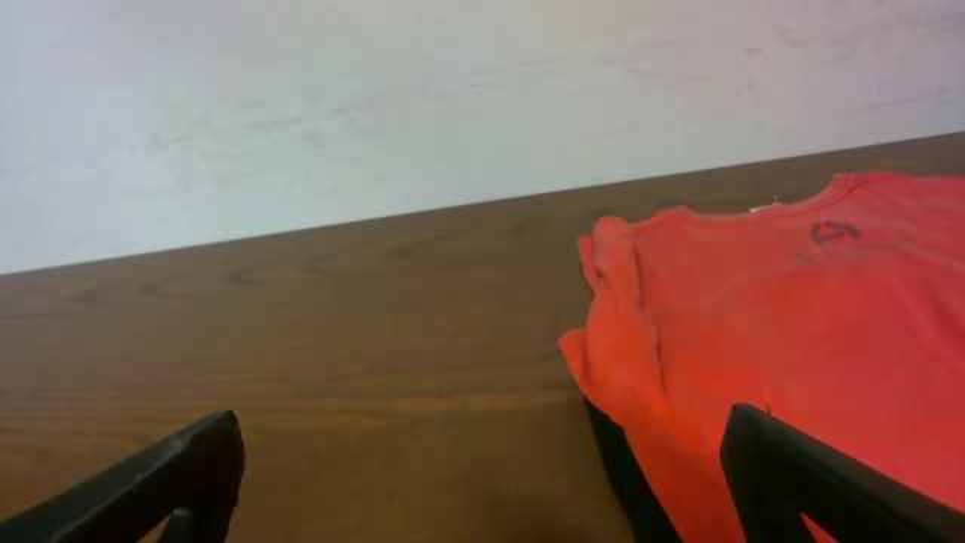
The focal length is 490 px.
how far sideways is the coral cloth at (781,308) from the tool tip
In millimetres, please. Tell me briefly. Best guess: 207 millimetres right.
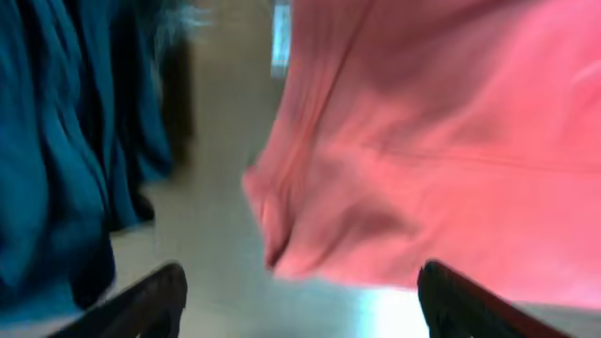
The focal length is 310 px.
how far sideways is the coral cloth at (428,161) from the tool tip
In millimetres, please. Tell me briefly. Best guess: 73 millimetres right.
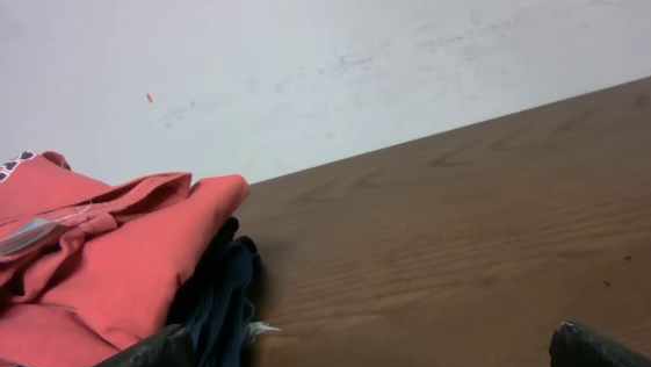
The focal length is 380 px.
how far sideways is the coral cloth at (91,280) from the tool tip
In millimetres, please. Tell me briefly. Best guess: 170 millimetres left.
